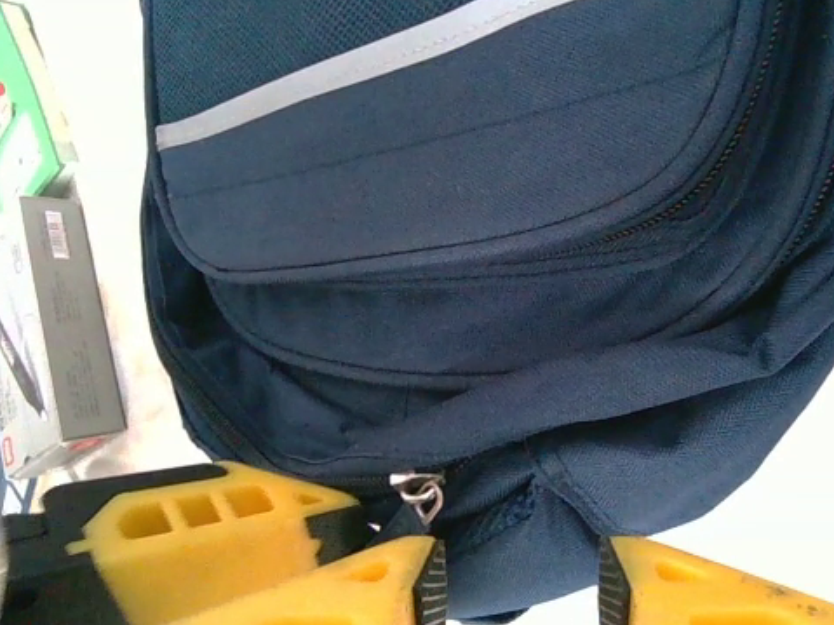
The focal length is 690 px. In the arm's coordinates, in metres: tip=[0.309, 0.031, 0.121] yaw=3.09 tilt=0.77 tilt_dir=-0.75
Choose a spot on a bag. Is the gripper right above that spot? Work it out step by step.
Bag: at (540, 181)
Going straight down, the gripper lands at: (730, 468)
Offset right in the image ≈ -0.033 m
Offset up in the image ≈ 0.066 m
Image right, in the arm's axes = (cos(yaw), sin(yaw)) = (cos(3.09), sin(3.09)) = (-0.999, 0.052)
Image up, in the arm's axes = (-sin(yaw), cos(yaw)) = (-0.052, -0.999)
Move = offset right * image right + offset up * image up = -0.033 * (-0.999, 0.052) + 0.066 * (-0.052, -0.999) = (0.030, -0.068) m
Goal = tip + move = (0.309, 0.031) + (0.030, -0.068) = (0.339, -0.037) m
Distance to move = sqrt(0.030^2 + (-0.068)^2) = 0.074 m
Lined up (within 0.02 m)? 0.074 >= 0.02, so no
